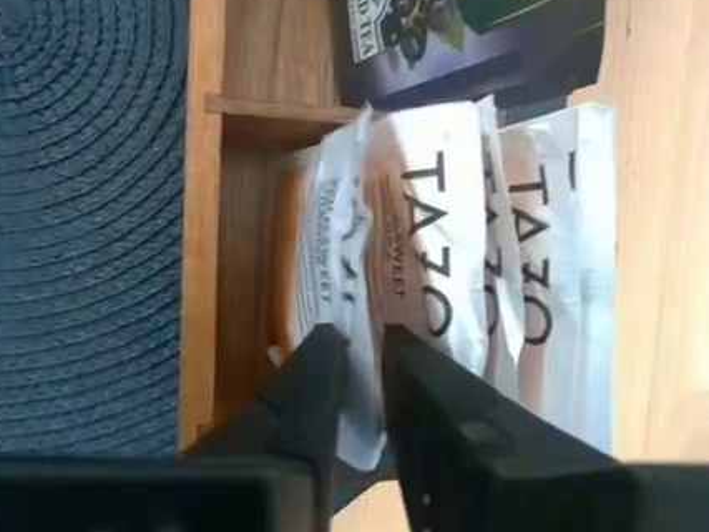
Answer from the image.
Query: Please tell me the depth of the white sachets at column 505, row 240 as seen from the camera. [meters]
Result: 0.110 m.
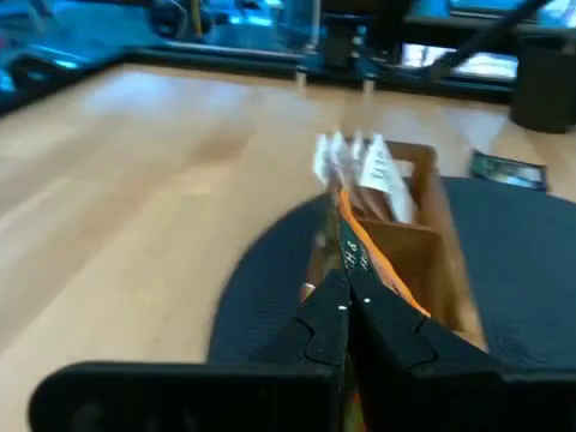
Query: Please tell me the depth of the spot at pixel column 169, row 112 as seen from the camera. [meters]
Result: 0.499 m.
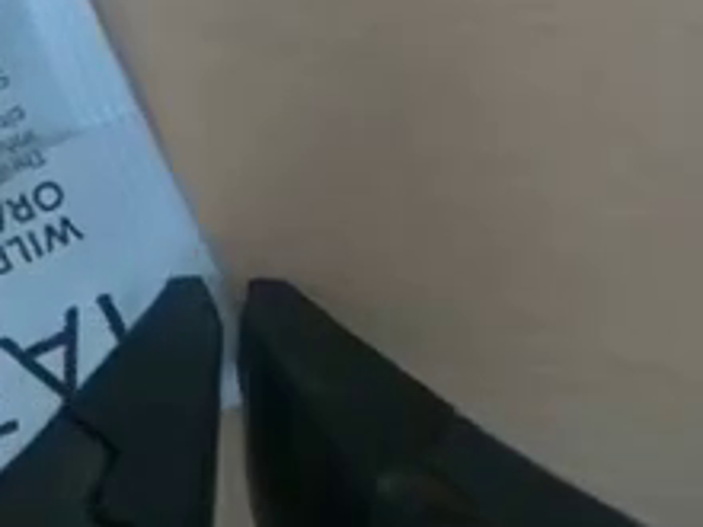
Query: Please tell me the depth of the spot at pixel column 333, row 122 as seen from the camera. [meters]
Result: 0.103 m.
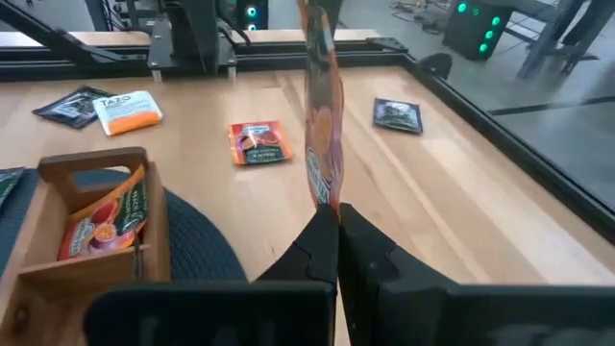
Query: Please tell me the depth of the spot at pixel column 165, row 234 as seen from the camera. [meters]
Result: 0.245 m.
